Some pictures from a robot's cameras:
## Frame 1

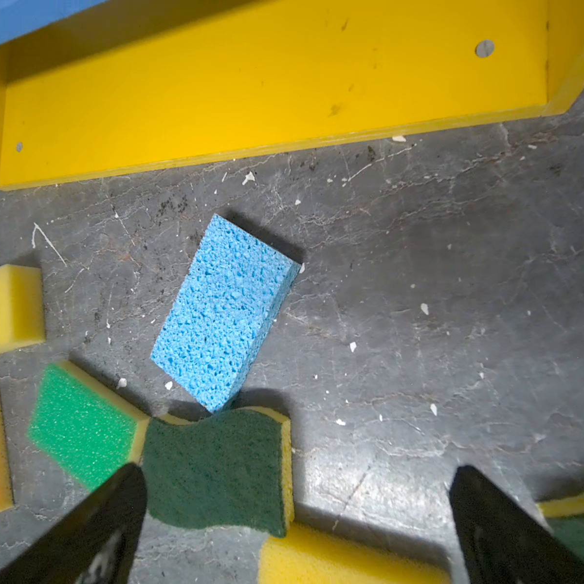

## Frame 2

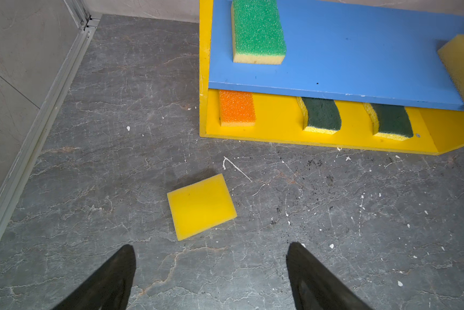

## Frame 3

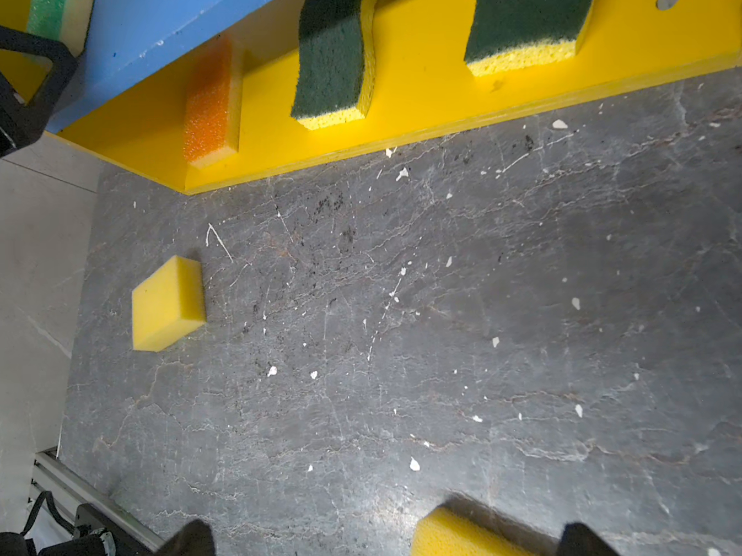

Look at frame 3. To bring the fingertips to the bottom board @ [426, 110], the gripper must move 1.3 inches right, 3.9 inches up and 9.6 inches forward.
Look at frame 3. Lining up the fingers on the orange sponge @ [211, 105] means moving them 7.0 inches left and 4.2 inches up.
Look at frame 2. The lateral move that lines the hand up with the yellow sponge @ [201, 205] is 0.5 inches left.
